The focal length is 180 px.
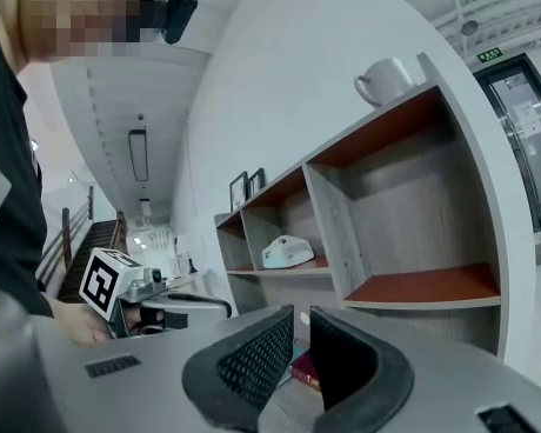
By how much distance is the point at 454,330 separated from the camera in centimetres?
19.8

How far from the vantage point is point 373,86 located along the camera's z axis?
214 mm

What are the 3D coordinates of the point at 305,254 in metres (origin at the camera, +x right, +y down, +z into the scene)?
(0.091, 0.102, 0.459)

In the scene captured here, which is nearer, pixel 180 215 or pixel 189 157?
pixel 189 157

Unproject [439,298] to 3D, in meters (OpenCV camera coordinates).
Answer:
(0.221, 0.111, 0.158)

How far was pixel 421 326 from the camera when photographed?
0.848 ft

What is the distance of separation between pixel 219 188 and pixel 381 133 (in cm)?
102.0

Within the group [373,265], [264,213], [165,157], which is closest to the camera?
[373,265]

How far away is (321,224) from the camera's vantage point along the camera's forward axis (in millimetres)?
310

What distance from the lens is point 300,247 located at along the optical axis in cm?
46.3

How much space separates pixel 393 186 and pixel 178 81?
2246 millimetres

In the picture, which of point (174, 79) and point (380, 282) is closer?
point (380, 282)

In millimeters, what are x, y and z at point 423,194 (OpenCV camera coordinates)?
(281, -44, 254)

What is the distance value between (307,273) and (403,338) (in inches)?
12.20

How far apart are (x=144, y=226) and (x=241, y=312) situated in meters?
5.086

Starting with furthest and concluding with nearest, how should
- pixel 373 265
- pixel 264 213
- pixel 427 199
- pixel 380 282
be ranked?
pixel 264 213, pixel 373 265, pixel 380 282, pixel 427 199

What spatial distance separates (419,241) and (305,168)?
268 millimetres

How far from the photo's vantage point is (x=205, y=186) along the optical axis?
1409 mm

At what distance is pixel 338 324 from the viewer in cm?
7.7

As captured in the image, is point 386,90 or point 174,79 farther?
point 174,79

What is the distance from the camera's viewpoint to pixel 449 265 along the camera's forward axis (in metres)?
0.217

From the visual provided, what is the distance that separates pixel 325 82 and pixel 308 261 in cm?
49.3

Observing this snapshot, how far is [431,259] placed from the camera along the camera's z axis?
0.816 ft
